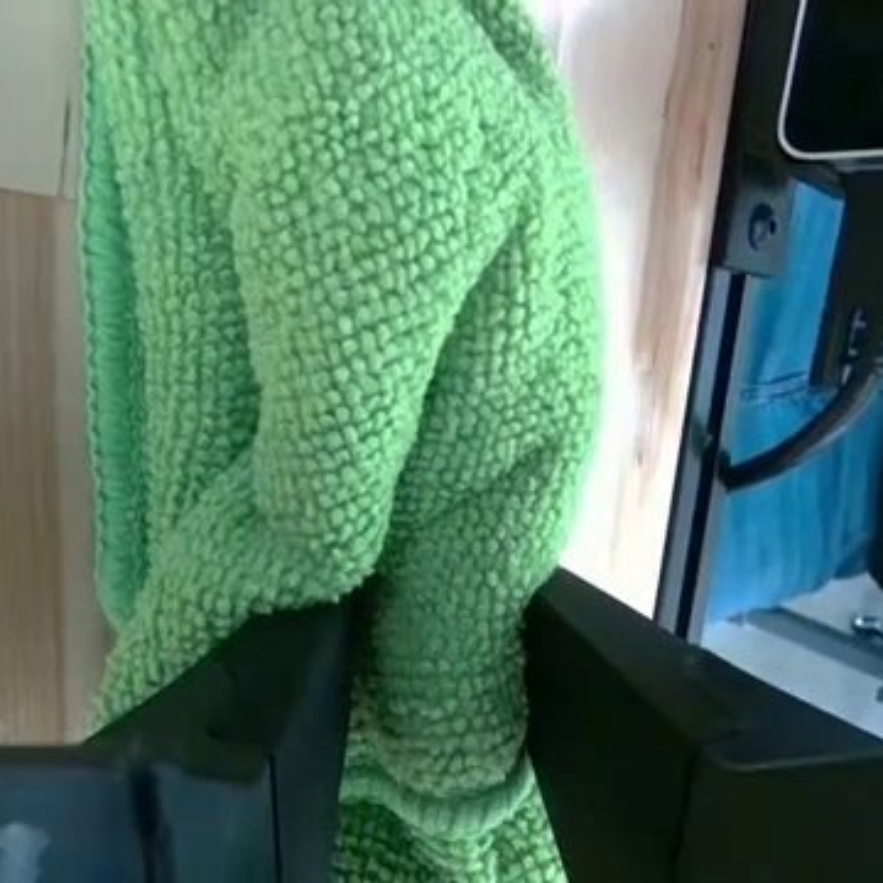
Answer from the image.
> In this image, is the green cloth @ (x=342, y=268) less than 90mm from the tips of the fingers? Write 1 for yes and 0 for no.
1
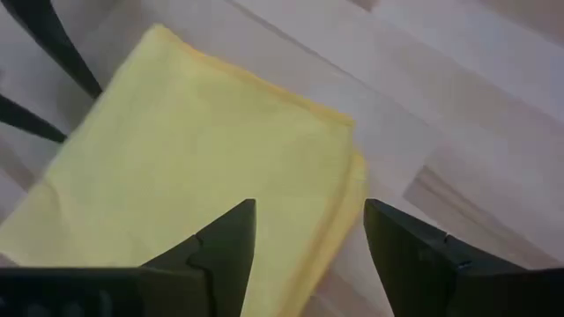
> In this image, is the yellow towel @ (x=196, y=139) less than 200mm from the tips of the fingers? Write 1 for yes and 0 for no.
1
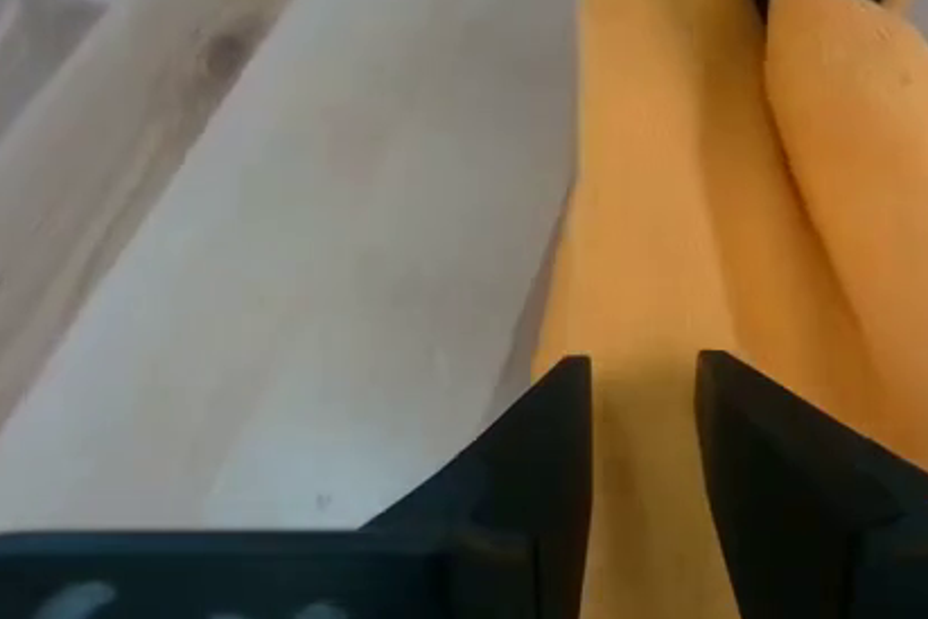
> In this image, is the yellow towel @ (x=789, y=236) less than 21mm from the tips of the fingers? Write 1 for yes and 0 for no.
0
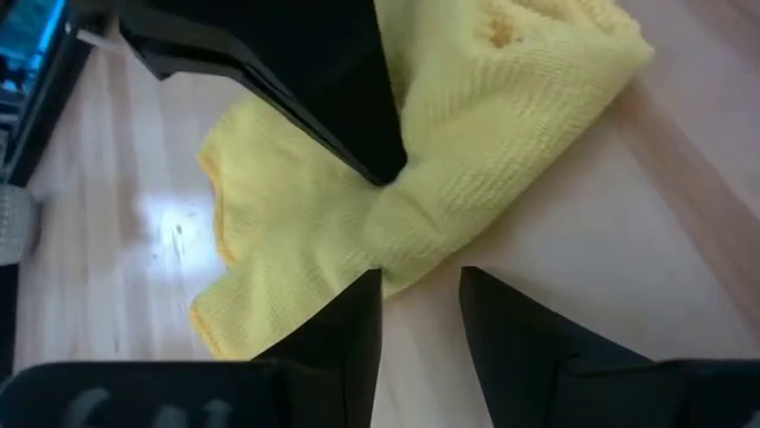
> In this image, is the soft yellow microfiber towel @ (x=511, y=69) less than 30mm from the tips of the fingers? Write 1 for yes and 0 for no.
0
